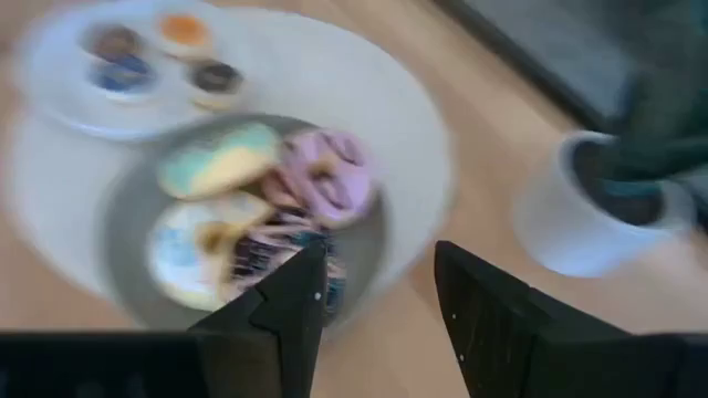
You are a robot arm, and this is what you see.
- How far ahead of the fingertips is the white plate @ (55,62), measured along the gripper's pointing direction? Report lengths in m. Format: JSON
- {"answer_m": 0.242}
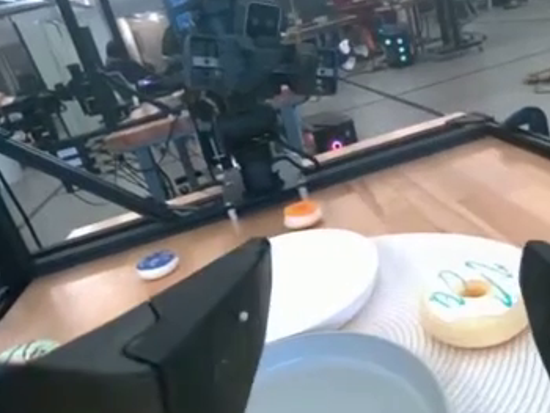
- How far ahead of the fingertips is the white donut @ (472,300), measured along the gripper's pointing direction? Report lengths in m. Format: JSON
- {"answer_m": 0.222}
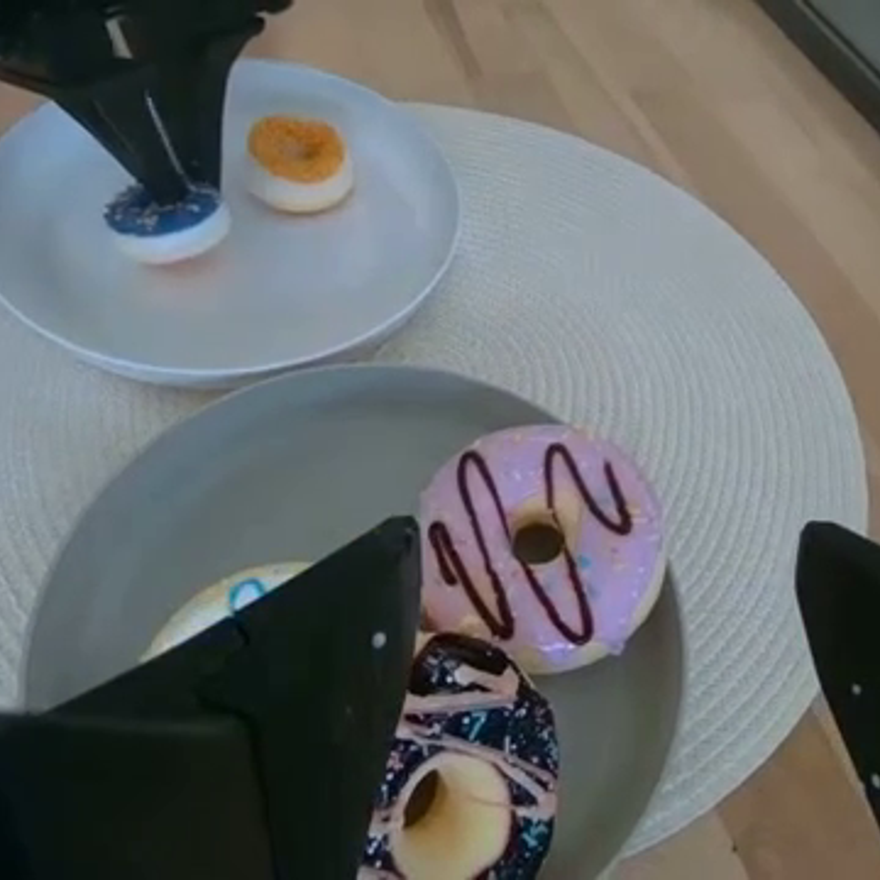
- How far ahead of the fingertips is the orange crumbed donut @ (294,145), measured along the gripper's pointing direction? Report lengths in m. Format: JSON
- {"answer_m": 0.280}
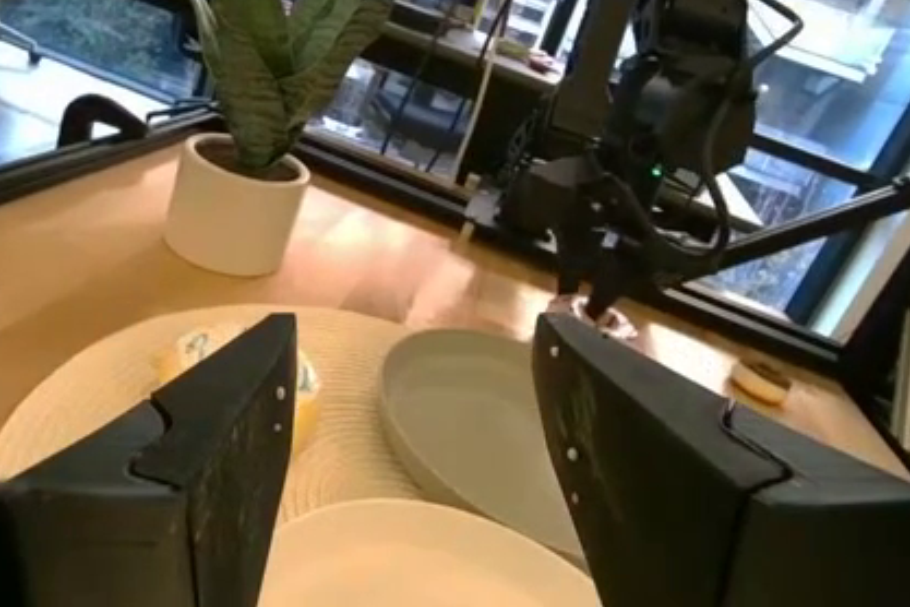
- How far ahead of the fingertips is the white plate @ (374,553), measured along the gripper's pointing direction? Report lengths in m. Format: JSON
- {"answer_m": 0.121}
